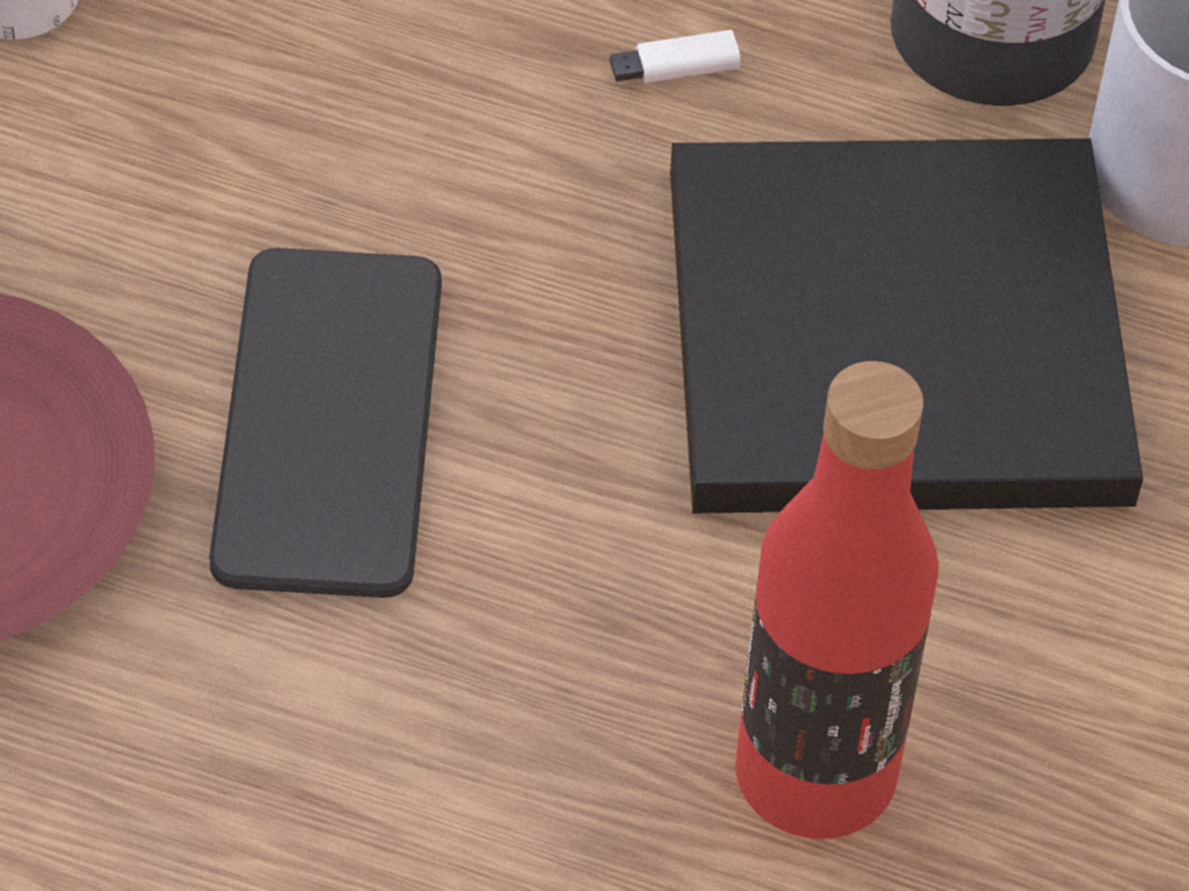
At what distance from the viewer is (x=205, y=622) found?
1349 mm

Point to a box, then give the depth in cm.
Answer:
(910, 292), 142.3 cm

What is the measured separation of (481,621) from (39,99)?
314 millimetres

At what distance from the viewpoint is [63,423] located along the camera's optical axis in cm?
139.1

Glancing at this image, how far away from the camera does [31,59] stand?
1506 millimetres

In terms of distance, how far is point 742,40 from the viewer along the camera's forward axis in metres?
1.524

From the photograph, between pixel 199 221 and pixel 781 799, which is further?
pixel 199 221

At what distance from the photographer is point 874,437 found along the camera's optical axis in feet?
3.687

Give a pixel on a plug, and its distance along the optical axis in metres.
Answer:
(678, 57), 1.504 metres

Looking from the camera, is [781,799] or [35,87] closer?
[781,799]

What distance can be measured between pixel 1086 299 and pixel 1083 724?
18.4cm

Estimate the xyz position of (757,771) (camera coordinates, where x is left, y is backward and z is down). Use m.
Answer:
(-0.058, -1.288, 0.117)

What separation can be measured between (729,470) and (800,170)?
0.152m

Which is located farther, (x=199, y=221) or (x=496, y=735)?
(x=199, y=221)

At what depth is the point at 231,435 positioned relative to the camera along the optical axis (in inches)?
54.68

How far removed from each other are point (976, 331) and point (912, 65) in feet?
0.507

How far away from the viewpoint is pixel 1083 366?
55.29 inches

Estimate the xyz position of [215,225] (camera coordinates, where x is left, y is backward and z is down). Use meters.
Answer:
(0.153, -1.458, -0.089)

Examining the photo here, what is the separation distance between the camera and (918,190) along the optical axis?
1.453m
